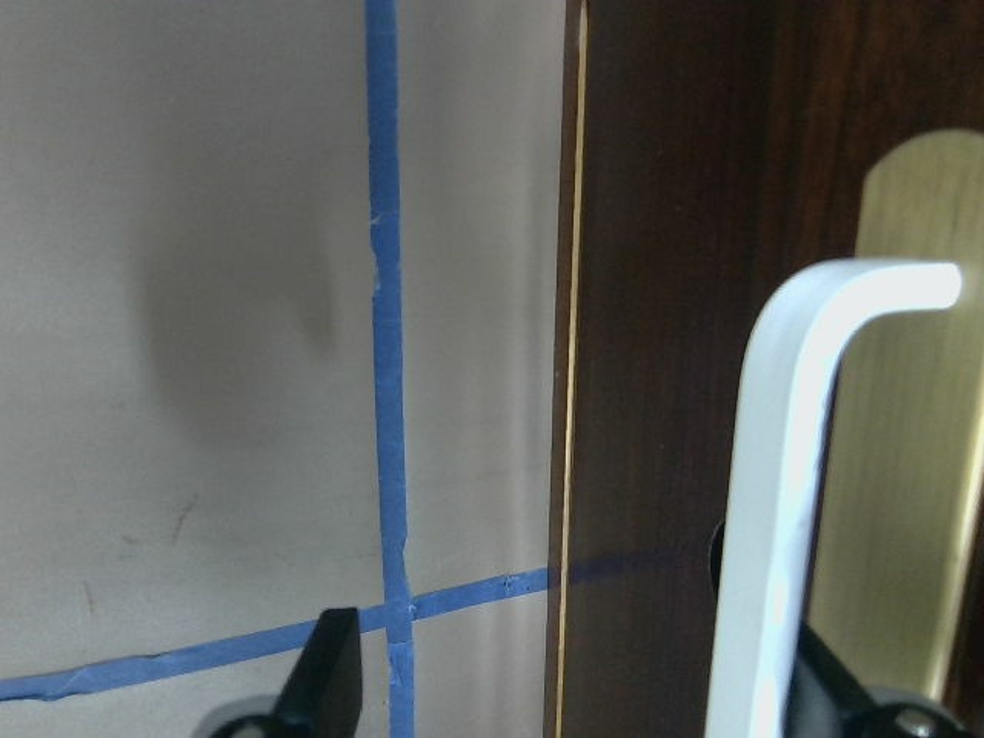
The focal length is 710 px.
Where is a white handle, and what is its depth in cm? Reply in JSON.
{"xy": [804, 329], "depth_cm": 11.2}
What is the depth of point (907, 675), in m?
0.131
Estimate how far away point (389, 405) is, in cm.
25.2
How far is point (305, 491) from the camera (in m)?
0.248
